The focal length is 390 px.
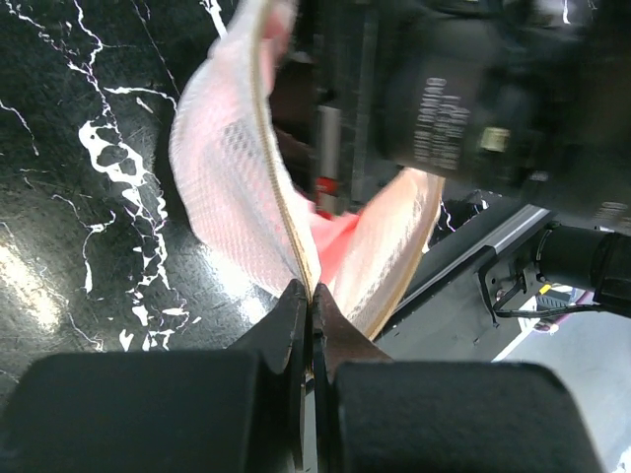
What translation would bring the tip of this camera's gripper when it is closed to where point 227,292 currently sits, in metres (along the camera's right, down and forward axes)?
(-0.061, 0.017, 0.119)

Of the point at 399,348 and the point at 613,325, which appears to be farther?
the point at 613,325

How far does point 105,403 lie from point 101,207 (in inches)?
8.79

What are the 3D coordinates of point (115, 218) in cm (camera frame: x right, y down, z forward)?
(-12.1, -1.3, 22.9)

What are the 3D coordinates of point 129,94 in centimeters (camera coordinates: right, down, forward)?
(-10.9, -8.5, 22.2)

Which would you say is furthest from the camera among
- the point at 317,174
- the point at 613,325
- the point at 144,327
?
the point at 613,325

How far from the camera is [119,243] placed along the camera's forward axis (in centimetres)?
23.2

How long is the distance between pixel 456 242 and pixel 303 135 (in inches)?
9.90

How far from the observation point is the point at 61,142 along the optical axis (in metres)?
0.210

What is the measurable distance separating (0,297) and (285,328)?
0.202m

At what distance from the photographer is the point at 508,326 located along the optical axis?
420mm

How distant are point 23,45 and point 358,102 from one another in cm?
18.9

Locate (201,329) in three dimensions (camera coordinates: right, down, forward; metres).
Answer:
(-0.079, 0.062, 0.264)

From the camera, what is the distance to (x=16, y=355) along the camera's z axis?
216 millimetres

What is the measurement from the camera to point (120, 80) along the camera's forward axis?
0.717ft

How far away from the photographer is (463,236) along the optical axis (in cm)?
37.6

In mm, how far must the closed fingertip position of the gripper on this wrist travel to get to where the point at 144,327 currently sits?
151

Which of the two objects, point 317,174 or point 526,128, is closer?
point 526,128

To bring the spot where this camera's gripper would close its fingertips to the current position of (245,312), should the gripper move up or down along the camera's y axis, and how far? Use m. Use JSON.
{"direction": "down", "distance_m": 0.033}

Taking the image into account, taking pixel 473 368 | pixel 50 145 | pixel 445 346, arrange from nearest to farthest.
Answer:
pixel 473 368 < pixel 50 145 < pixel 445 346

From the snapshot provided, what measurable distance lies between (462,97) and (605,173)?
44mm

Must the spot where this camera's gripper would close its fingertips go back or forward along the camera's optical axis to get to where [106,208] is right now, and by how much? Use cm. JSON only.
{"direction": "forward", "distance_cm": 7.7}

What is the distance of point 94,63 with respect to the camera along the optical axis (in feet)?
0.694

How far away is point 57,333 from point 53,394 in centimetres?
23.5

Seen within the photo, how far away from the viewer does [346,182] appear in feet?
0.472

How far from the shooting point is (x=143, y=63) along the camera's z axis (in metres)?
0.223
